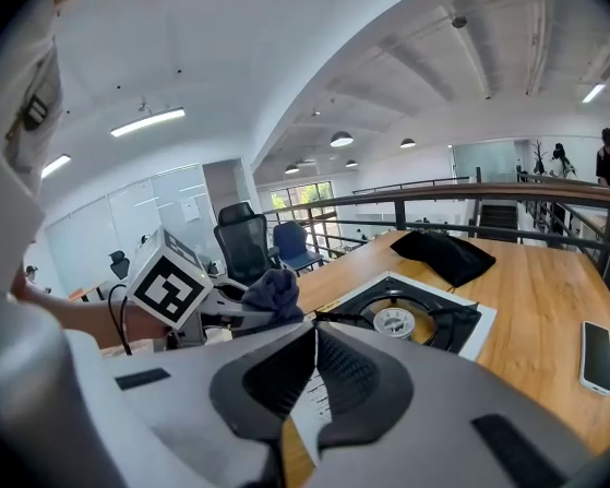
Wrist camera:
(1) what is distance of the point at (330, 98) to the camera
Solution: Roughly 2.84 m
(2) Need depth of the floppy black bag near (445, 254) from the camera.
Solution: Roughly 0.41 m
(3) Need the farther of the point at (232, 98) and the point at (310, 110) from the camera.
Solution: The point at (310, 110)
